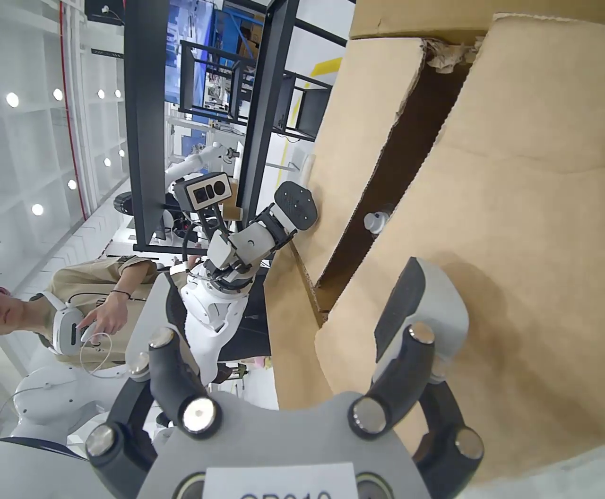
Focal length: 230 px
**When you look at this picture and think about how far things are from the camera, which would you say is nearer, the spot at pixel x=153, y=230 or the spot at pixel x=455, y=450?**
spot at pixel x=455, y=450

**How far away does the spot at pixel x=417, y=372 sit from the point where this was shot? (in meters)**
0.065

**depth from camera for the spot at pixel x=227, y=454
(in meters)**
0.058

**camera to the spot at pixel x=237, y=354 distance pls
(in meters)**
0.833

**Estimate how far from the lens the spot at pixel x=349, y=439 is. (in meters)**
0.059

